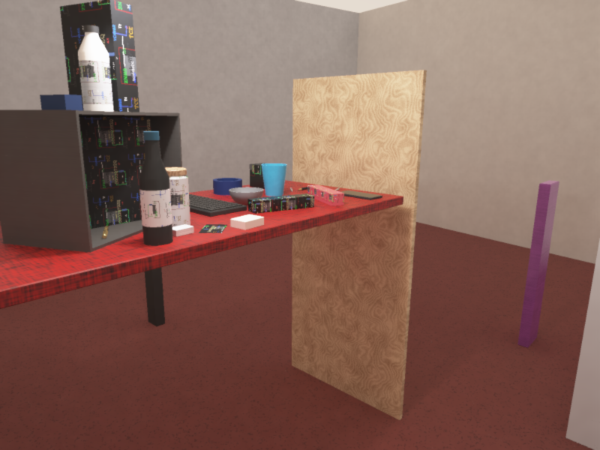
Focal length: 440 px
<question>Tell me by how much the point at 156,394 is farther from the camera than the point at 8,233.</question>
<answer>about 41.0 inches</answer>
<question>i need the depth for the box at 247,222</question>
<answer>about 41.6 inches</answer>
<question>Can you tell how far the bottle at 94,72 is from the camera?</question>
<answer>about 36.6 inches</answer>
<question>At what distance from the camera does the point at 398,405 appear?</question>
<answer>about 70.6 inches</answer>
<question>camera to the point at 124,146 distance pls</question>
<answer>about 41.6 inches</answer>
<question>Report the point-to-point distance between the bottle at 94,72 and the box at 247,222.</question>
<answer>about 17.9 inches</answer>
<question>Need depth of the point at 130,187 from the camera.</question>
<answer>about 42.8 inches</answer>
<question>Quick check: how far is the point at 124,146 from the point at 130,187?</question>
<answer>about 3.9 inches</answer>
